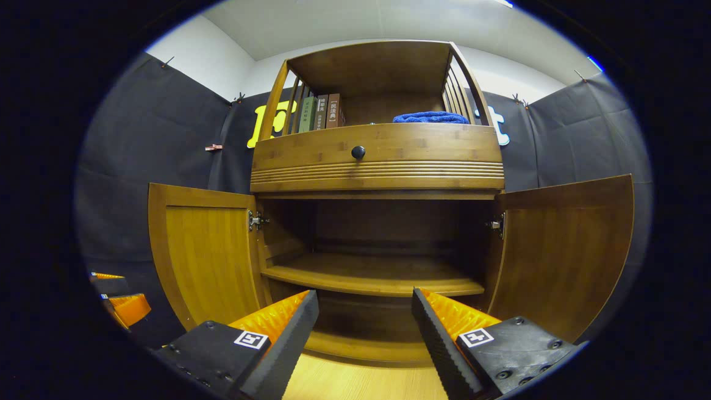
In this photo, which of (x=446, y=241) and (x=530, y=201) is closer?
(x=530, y=201)

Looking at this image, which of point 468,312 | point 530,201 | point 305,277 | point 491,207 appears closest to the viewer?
point 468,312

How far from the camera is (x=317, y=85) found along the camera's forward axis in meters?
0.677

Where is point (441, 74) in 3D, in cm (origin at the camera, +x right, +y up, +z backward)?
(32.7, 56.1, -56.4)

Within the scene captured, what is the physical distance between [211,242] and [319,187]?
24.2 cm

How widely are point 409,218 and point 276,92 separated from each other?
2.230ft

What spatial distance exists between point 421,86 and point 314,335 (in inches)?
45.57

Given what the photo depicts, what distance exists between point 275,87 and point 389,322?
3.332 feet

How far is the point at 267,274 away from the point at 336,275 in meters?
0.173

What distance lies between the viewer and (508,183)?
77.5 centimetres

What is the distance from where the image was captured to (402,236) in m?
0.716

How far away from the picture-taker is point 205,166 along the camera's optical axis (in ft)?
2.571

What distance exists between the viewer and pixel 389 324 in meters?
0.601

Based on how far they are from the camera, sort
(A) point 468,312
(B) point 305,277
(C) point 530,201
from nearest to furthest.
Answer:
(A) point 468,312, (C) point 530,201, (B) point 305,277

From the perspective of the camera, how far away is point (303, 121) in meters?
0.633

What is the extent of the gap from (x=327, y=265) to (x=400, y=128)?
0.452 meters

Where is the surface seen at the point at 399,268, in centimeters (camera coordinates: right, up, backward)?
(12.6, -22.3, -51.8)

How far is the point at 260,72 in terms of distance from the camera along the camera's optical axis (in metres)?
1.035

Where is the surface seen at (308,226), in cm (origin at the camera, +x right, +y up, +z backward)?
(-17.6, -11.2, -71.4)

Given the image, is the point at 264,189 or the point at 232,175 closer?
the point at 264,189

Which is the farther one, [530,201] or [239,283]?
[239,283]

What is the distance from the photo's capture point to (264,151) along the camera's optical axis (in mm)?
403

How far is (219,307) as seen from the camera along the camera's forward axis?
0.257 meters
